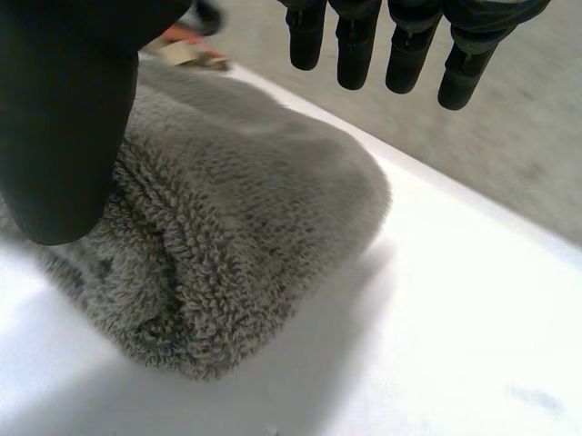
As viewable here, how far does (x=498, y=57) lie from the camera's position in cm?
58.6

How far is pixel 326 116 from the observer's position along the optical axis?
77.1cm

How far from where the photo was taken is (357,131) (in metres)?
0.748
